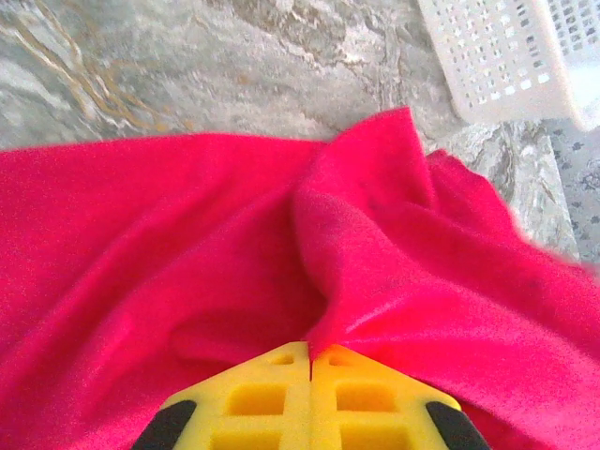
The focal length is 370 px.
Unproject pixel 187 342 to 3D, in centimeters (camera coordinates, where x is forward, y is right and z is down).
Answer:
(16.0, -5.1, 5.1)

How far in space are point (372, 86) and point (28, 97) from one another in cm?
22.8

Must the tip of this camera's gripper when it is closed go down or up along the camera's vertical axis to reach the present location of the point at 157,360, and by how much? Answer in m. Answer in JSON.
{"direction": "down", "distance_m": 0.022}

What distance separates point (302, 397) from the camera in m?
0.06

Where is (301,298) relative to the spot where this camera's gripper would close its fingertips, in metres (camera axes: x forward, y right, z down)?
(0.089, -0.003, 0.001)

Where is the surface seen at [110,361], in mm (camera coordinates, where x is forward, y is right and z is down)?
(143, -76, 53)

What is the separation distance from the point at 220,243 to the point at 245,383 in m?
0.11

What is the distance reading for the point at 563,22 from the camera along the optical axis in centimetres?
42.5

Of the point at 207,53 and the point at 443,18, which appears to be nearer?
the point at 207,53

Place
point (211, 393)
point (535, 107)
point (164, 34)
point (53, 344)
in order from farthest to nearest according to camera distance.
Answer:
1. point (535, 107)
2. point (164, 34)
3. point (53, 344)
4. point (211, 393)

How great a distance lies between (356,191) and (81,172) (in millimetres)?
152

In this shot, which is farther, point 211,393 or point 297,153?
point 297,153

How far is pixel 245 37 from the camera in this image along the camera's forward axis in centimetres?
22.6

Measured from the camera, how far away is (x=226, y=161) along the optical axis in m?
0.20

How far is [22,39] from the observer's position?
6.19 inches

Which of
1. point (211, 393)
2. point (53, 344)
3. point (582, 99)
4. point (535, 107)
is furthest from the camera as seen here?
point (582, 99)

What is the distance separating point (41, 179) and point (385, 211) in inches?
7.23

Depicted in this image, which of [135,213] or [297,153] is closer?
[135,213]

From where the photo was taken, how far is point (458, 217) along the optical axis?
24.7 centimetres

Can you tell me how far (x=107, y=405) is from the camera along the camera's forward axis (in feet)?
0.46

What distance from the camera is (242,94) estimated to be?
0.723ft

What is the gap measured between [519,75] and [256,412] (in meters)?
0.32

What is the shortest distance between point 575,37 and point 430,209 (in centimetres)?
37.1

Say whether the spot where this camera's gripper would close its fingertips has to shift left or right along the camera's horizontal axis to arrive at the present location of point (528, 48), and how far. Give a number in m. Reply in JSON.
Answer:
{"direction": "right", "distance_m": 0.163}

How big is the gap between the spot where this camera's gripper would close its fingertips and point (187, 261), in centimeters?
9.4

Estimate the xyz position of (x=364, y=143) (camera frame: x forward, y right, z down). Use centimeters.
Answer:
(25.1, 4.1, -5.6)

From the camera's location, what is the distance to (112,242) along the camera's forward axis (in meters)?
0.16
